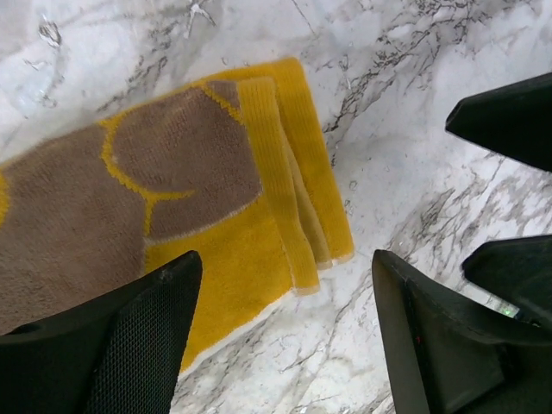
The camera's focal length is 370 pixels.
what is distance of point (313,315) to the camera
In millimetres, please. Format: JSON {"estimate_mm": 247}
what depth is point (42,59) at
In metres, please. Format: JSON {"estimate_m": 0.147}
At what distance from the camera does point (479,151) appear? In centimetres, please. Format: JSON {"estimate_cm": 28.3}
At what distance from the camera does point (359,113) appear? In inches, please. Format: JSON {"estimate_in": 8.7}
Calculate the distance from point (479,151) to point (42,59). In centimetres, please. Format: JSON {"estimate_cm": 28.3}
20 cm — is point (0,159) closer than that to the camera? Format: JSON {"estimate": true}
